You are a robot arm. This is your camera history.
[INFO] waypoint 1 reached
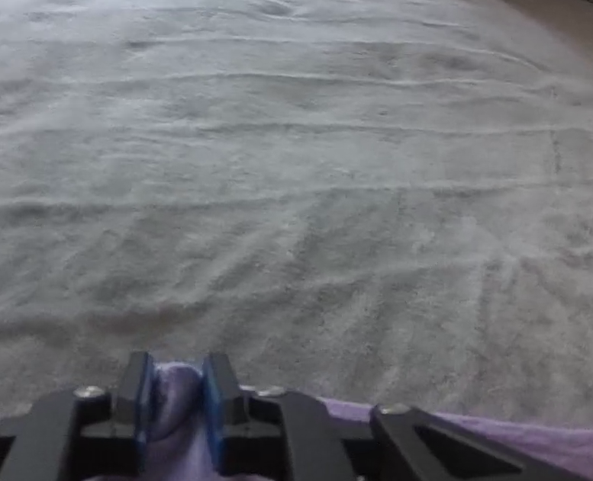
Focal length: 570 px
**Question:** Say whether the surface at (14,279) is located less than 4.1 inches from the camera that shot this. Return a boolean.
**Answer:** False

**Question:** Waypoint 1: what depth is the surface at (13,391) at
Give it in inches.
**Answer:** 5.6 inches

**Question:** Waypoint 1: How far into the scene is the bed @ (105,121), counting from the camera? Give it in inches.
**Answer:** 10.4 inches

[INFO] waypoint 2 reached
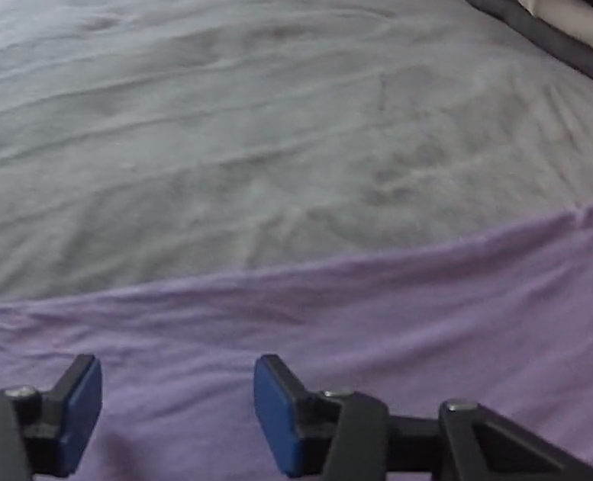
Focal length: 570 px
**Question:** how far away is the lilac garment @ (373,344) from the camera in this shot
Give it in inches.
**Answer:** 7.7 inches

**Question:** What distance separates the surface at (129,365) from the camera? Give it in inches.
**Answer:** 7.0 inches

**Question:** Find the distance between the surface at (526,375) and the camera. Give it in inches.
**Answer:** 7.5 inches

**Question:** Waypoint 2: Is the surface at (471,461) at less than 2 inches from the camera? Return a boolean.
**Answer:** False

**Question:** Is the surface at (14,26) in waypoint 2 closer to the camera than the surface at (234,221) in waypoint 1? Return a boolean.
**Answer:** False

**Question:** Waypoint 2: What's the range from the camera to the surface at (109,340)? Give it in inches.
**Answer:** 7.3 inches

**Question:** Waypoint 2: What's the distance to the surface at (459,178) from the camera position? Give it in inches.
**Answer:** 11.3 inches

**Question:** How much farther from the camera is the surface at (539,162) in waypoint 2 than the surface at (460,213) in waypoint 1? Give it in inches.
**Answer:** 1.8 inches

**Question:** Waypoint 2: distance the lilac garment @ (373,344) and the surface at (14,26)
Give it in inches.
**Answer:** 17.1 inches

